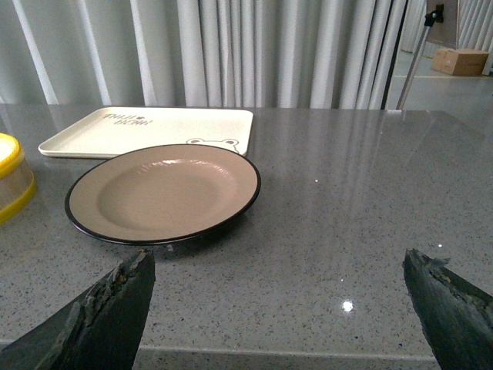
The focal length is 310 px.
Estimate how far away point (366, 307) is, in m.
0.269
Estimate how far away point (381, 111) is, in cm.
80.1
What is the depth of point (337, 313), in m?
0.264
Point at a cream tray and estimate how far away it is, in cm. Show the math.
Pixel: (115, 135)
Endpoints: (58, 132), (249, 132)
Span in the image = 249 - 58 = 191 px
Physical span ≈ 38.3 cm
Depth = focal length * physical span / span in the image = 310 * 38.3 / 191 = 62.2 cm
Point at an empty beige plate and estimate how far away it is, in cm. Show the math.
Pixel: (100, 223)
Endpoints: (64, 208), (261, 181)
Span in the image = sqrt((261 - 64)^2 + (208 - 181)^2) = 199 px
Physical span ≈ 21.6 cm
Depth = focal length * physical span / span in the image = 310 * 21.6 / 199 = 33.6 cm
